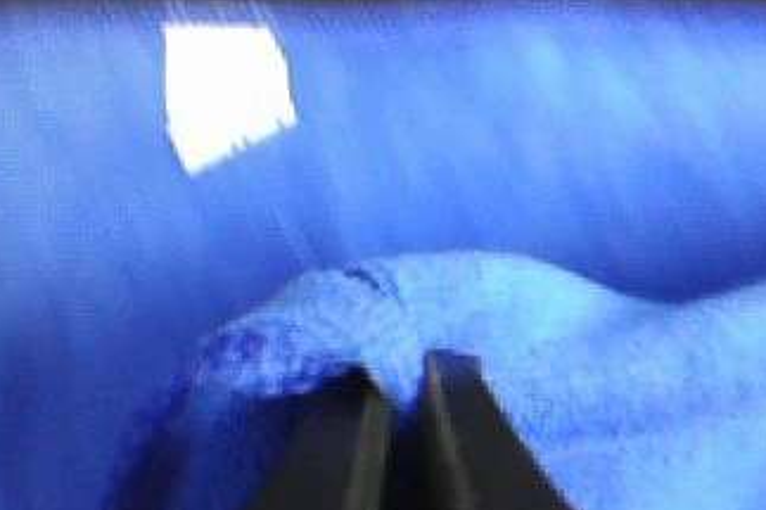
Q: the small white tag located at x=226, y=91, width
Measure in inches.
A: Around 1.1 in, I'd say.
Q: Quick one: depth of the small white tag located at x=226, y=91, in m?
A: 0.251 m.
